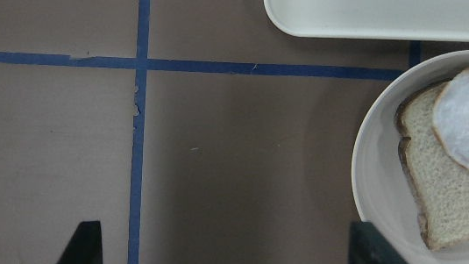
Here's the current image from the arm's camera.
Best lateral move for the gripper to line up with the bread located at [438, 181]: right.
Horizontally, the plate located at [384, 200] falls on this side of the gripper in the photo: right
